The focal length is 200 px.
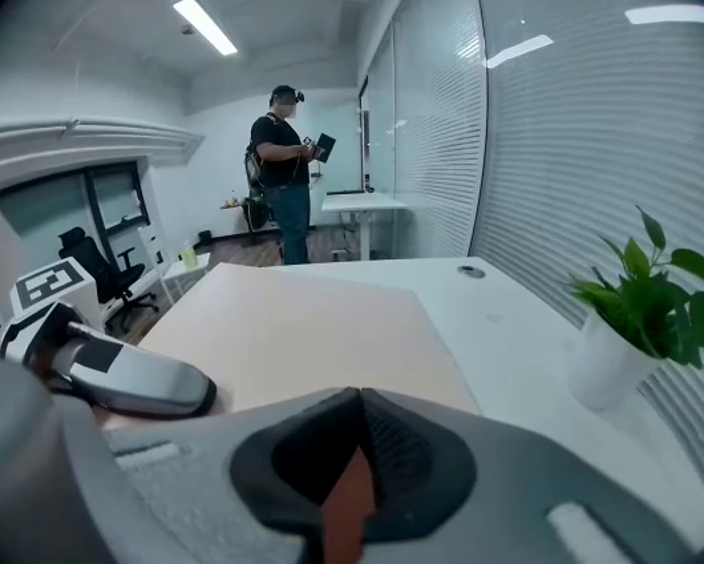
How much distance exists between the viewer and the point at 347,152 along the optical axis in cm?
335.1

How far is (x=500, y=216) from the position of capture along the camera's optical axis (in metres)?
0.56

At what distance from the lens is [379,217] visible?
233.1cm

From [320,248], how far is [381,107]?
2.00 metres

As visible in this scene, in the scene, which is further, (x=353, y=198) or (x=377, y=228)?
(x=377, y=228)

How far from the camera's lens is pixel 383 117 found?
1.71m

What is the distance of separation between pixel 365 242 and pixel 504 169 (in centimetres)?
112.9

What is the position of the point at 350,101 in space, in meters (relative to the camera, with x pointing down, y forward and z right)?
(-3.276, 2.962, -0.066)

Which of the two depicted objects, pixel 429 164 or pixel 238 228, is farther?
pixel 238 228

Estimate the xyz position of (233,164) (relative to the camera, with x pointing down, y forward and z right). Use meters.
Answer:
(-2.225, 3.207, -2.251)

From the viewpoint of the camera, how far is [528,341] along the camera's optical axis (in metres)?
0.23

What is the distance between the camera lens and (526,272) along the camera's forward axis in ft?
1.58

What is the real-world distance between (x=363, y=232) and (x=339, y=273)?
1.14 meters

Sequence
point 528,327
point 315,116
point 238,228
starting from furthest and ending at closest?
point 238,228 > point 315,116 > point 528,327

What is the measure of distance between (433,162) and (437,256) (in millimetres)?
515

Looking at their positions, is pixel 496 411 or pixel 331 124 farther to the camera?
pixel 331 124

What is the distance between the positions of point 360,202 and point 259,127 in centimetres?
87.6

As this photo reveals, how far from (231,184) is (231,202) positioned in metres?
0.85

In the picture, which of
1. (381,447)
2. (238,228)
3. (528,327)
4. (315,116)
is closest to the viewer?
(381,447)

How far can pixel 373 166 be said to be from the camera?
2361 mm

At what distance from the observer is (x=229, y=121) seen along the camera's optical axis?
2847 millimetres

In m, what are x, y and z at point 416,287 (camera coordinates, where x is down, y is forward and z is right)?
(0.011, 0.379, 0.125)

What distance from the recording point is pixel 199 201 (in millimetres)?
3391
